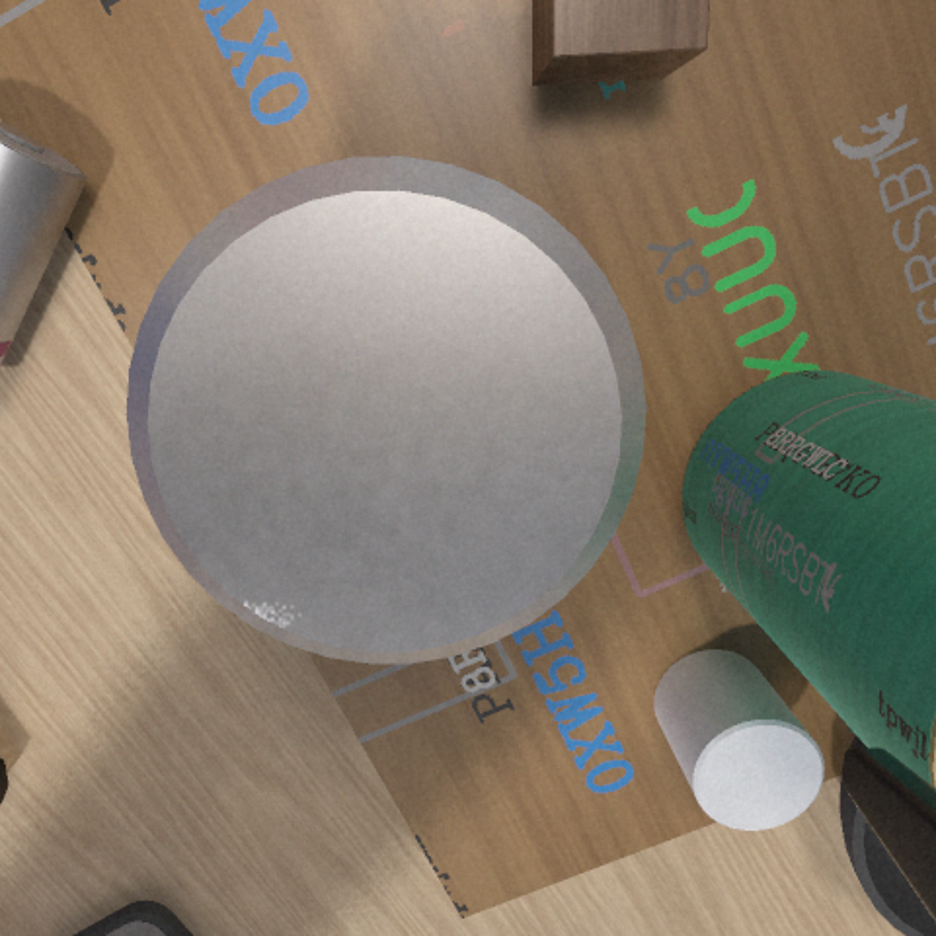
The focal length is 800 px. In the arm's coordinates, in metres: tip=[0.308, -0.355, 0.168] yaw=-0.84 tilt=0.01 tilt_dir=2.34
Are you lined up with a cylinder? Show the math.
Cylinder: at (738, 741)
Where the gripper would land: (420, 483)
Offset right in the picture ≈ 0.080 m
Offset up in the picture ≈ -0.059 m
Picture right, in the arm's axes = (cos(yaw), sin(yaw)) = (cos(-0.84), sin(-0.84)) = (0.667, -0.745)
Picture up, in the arm's axes = (-sin(yaw), cos(yaw)) = (0.745, 0.667)
Move = offset right · picture right + offset up · picture up = 0.080 · (0.667, -0.745) + (-0.059) · (0.745, 0.667) = (0.009, -0.099) m
Target = tip + move = (0.308, -0.355) + (0.009, -0.099) = (0.317, -0.454) m
Length of the move = √(0.009² + (-0.099)²) = 0.099 m
Lined up (within 0.02 m)? 0.099 ≥ 0.02, so no
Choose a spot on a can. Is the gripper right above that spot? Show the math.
Can: at (387, 410)
Where the gripper would land: (420, 483)
Offset right in the picture ≈ -0.004 m
Offset up in the picture ≈ 0.047 m
Picture right, in the arm's axes = (cos(yaw), sin(yaw)) = (cos(-0.84), sin(-0.84)) = (0.667, -0.745)
Picture up, in the arm's axes = (-sin(yaw), cos(yaw)) = (0.745, 0.667)
Move = offset right · picture right + offset up · picture up = -0.004 · (0.667, -0.745) + 0.047 · (0.745, 0.667) = (0.032, 0.034) m
Target = tip + move = (0.308, -0.355) + (0.032, 0.034) = (0.340, -0.321) m
Length of the move = √(0.032² + 0.034²) = 0.047 m
Lined up (within 0.02 m)? 0.047 ≥ 0.02, so no
